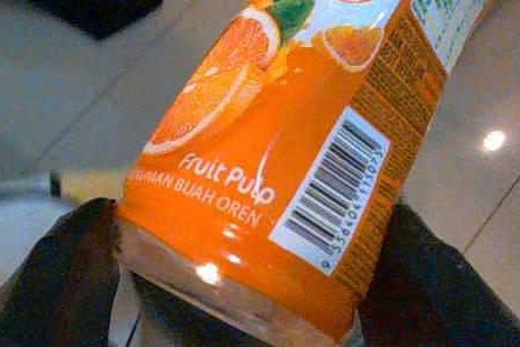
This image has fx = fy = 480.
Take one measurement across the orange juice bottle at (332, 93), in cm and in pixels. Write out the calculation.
Actual size ≈ 4.7 cm
Edge pixels: (216, 41), (425, 136)
Size in the image = sqrt((425 - 216)^2 + (136 - 41)^2) = 230 px
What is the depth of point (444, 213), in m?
0.637
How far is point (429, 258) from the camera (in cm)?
7.2
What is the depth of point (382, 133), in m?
0.087
